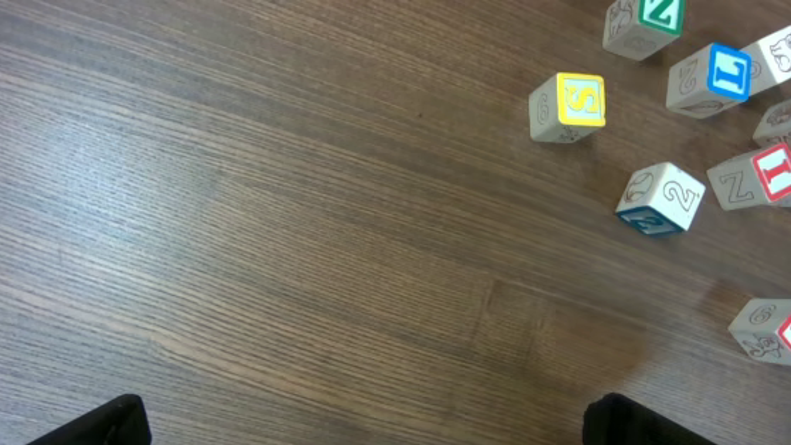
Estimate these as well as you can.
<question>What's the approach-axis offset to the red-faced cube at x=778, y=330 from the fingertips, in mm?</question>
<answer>151mm ahead.</answer>
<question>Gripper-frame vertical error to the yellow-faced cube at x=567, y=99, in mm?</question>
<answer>It's 39mm up in the gripper's frame.</answer>
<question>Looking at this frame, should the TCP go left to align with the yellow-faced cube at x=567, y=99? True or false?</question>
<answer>False</answer>
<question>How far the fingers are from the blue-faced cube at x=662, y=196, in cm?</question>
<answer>The blue-faced cube at x=662, y=196 is 24.2cm away.</answer>
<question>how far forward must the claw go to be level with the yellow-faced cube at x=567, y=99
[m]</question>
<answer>0.194m forward.</answer>
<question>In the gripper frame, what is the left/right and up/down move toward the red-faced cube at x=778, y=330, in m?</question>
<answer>Go 0.236m right and 0.085m down.</answer>
